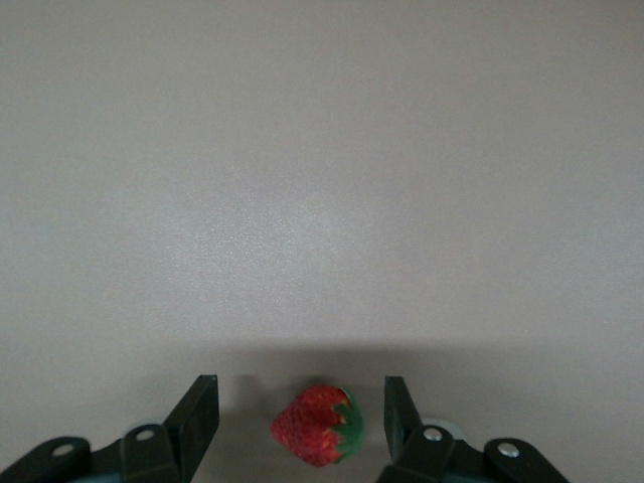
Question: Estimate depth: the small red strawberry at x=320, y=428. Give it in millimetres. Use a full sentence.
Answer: The small red strawberry at x=320, y=428 has a depth from the camera of 152 millimetres.

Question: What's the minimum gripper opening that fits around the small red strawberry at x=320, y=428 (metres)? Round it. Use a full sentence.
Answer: The width of the small red strawberry at x=320, y=428 is 0.03 metres.

